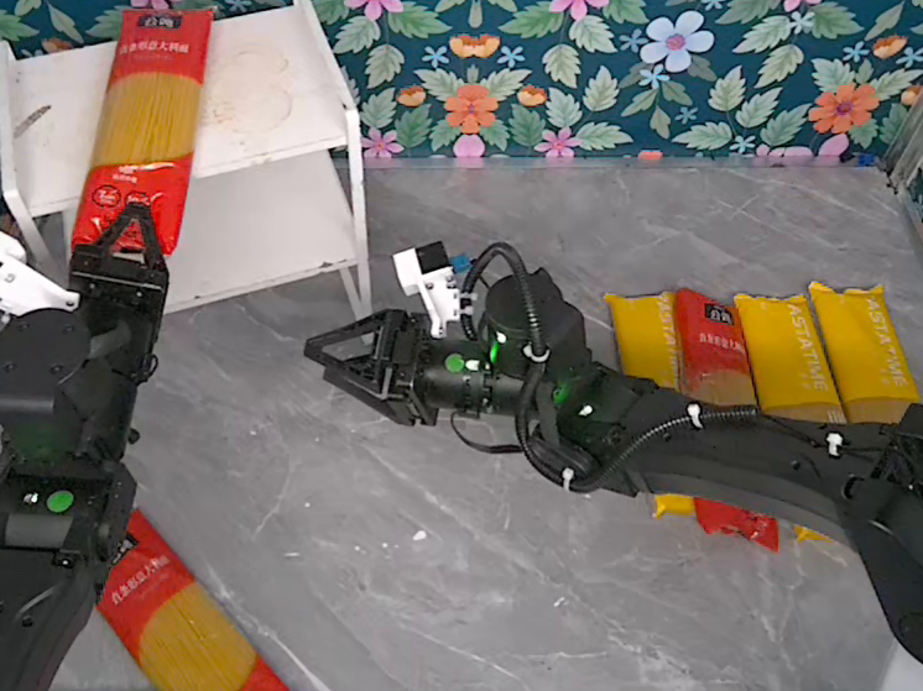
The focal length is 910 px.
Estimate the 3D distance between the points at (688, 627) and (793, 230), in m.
0.537
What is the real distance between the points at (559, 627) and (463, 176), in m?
0.592
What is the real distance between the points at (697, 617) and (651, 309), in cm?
33.8
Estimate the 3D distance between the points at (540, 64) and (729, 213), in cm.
31.2
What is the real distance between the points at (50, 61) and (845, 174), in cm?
100.0
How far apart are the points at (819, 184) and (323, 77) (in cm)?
74.7
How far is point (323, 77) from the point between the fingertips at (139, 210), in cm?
20.9
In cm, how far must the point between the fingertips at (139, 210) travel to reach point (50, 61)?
23.0
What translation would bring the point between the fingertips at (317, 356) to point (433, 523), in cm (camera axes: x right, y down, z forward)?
10.0, 18.7, 15.0
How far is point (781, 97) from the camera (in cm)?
119.2
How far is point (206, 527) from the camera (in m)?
0.927
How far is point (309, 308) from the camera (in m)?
1.086
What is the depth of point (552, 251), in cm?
114.5
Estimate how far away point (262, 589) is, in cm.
88.8
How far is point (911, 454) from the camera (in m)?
0.524
